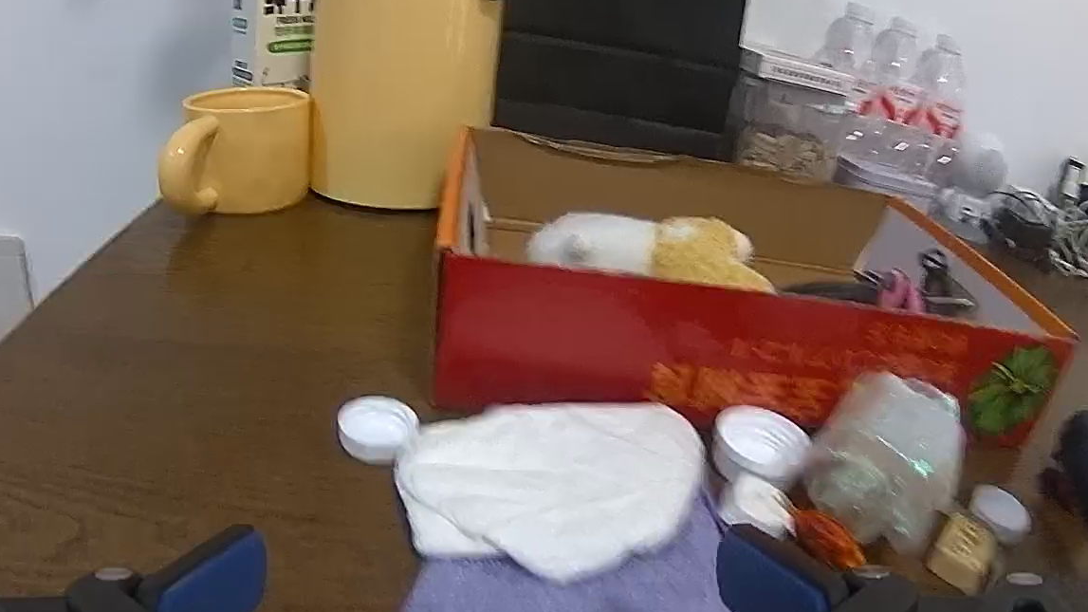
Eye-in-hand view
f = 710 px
1. If the yellow thermos started tipping sideways toward the plush toy, which side of the yellow thermos, left or right as the camera sees it, would need a brace?
right
2. Working right-to-left across the frame, which of the yellow thermos and the plush toy gets handled last, the yellow thermos or the plush toy?
the yellow thermos
